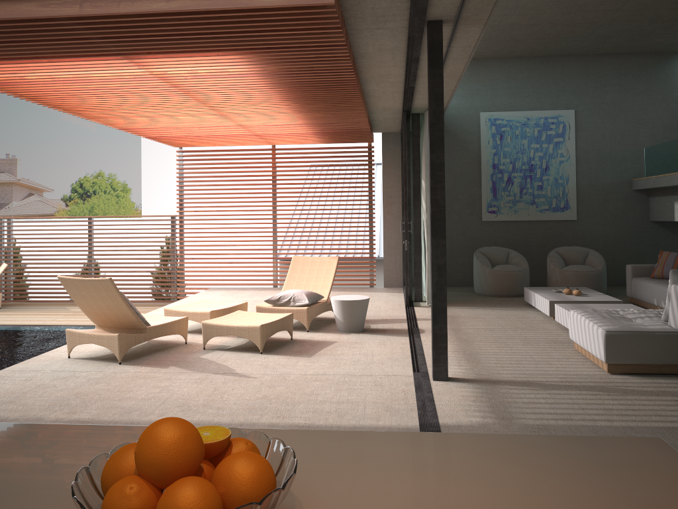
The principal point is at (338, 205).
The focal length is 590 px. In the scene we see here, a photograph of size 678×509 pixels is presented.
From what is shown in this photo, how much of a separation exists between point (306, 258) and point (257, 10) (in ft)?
15.0

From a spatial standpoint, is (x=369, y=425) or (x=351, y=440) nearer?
(x=351, y=440)

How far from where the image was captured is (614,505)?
2.92 ft

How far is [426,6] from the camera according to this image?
14.4 feet

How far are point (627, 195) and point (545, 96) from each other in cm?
236

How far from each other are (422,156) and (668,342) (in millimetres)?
5720

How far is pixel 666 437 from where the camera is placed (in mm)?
3498

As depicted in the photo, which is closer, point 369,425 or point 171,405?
point 369,425

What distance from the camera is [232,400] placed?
14.4ft

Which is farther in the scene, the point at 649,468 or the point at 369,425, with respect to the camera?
the point at 369,425

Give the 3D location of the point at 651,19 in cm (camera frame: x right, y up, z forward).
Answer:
(477, 284, 895)

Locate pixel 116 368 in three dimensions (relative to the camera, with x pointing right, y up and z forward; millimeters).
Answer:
(-2040, -1494, 5373)

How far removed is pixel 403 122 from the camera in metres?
8.71

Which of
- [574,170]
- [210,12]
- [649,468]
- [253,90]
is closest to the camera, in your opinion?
[649,468]

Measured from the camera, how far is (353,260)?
14.4 metres

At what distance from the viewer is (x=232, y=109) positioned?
770 centimetres

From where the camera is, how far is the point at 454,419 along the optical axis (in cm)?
385

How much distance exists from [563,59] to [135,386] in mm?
9494

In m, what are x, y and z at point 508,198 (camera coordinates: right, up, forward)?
(3.17, 0.13, 10.97)

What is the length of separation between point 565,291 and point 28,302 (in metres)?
10.2

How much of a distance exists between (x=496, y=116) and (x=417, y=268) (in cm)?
370

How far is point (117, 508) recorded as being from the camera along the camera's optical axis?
29.8 inches

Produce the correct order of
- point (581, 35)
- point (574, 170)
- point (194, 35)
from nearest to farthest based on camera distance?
point (194, 35), point (581, 35), point (574, 170)
